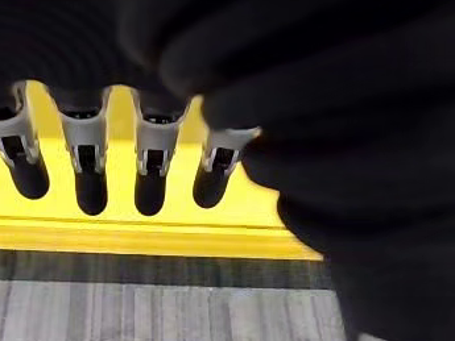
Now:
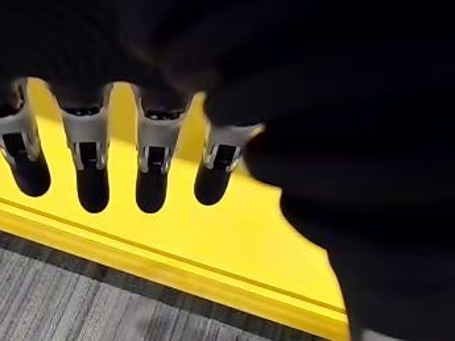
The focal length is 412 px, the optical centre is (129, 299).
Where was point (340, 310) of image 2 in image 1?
[214, 224]
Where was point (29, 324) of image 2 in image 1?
out of view
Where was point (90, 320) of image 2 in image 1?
[10, 318]
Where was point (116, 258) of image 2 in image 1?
[12, 237]
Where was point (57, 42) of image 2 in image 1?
on the gripper
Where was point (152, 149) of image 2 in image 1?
on the gripper
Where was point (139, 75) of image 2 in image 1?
on the gripper
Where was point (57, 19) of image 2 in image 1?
on the gripper
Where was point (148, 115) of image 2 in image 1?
on the gripper
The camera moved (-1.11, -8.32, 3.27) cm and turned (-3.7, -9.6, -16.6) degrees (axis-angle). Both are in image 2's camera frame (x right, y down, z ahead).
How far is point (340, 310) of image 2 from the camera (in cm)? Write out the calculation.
Match in image 1: (214, 224)
Lens distortion: small
With the camera's turn undone = (214, 224) rotated by (3.7, 9.6, 16.6) degrees = (313, 231)
Shift in y = 231 − 310 = -79 px
Pixels from centre = 231 − 299 = -68 px
Depth = (focal length × move down − pixels from centre × move ahead) / shift = (412 × (-8.32) − (-68) × 3.27) / (-79) = (-3427.84 − (-222.36)) / (-79) = -3205.48 / (-79) = 40.6 cm
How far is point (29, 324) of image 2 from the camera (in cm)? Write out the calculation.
Match in image 1: out of view, so can't triangulate
Depth ≈ 63.1 cm
